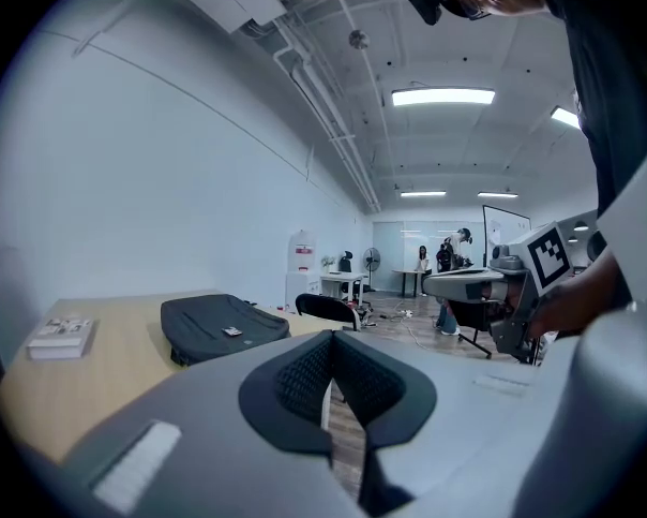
**Quick one: depth of the surface at (237, 313)?**
Roughly 0.53 meters

**So how much further back is the surface at (441, 341) than the surface at (235, 285), then?**
Roughly 0.43 meters

**What depth would a depth sensor at the camera report for the surface at (422, 130)?**
Roughly 2.16 meters

